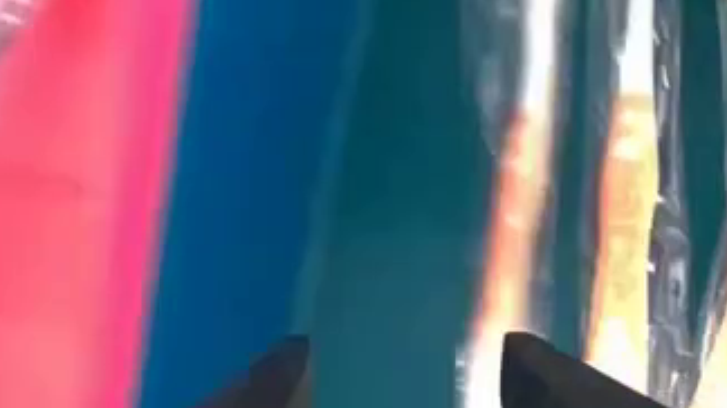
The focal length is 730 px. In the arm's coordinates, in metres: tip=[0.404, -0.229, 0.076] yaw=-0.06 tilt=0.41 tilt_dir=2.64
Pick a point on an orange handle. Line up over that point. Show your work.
Orange handle: pixel (618, 330)
Spot straight below the gripper: (502, 280)
Gap right in the picture ≈ 0.026 m
Gap up in the picture ≈ -0.009 m
Picture right, in the arm's axes = (cos(yaw), sin(yaw)) = (cos(-0.06), sin(-0.06)) = (0.998, -0.060)
Picture up, in the arm's axes = (-sin(yaw), cos(yaw)) = (0.060, 0.998)
Move = gap right × picture right + gap up × picture up = 0.026 × (0.998, -0.060) + (-0.009) × (0.060, 0.998) = (0.025, -0.011) m
Goal = tip + move = (0.404, -0.229) + (0.025, -0.011) = (0.429, -0.240) m
Length of the move = √(0.025² + (-0.011)²) = 0.027 m
Lined up before the move (within 0.02 m)? 0.027 ≥ 0.02, so no
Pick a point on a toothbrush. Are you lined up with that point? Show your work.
Toothbrush: pixel (633, 211)
Spot straight below the gripper: (502, 280)
Gap right in the picture ≈ 0.027 m
Gap up in the picture ≈ 0.017 m
Picture right, in the arm's axes = (cos(yaw), sin(yaw)) = (cos(-0.06), sin(-0.06)) = (0.998, -0.060)
Picture up, in the arm's axes = (-sin(yaw), cos(yaw)) = (0.060, 0.998)
Move = gap right × picture right + gap up × picture up = 0.027 × (0.998, -0.060) + 0.017 × (0.060, 0.998) = (0.028, 0.015) m
Goal = tip + move = (0.404, -0.229) + (0.028, 0.015) = (0.432, -0.214) m
Length of the move = √(0.028² + 0.015²) = 0.032 m
Lined up (within 0.02 m)? 0.032 ≥ 0.02, so no
